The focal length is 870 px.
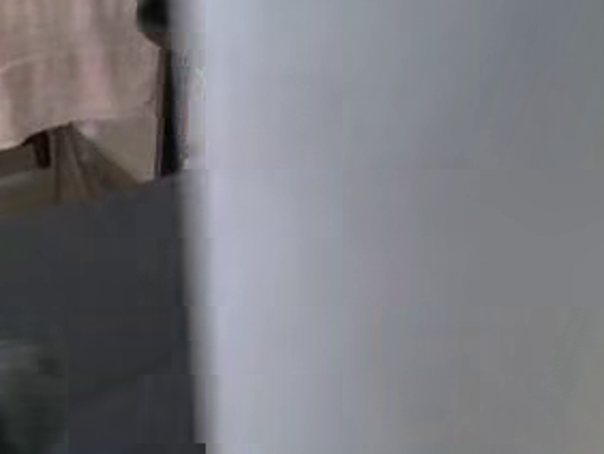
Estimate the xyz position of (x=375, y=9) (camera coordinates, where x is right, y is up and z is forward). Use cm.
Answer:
(0.3, 1.0, 4.1)

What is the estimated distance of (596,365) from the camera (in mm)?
43

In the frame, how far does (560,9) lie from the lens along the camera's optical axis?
37mm

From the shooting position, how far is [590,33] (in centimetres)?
3.7

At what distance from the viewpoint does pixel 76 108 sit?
3.063 ft

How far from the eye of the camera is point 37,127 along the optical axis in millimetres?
910

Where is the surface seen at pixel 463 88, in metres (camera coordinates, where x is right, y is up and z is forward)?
(0.007, 0.006, 0.040)

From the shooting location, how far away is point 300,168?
46 millimetres

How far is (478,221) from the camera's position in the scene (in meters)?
0.043

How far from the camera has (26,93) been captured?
88.9 cm

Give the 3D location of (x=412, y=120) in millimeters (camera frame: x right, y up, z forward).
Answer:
(5, 5, 42)

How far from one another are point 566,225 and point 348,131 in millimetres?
11

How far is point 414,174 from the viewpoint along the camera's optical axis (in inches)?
1.69
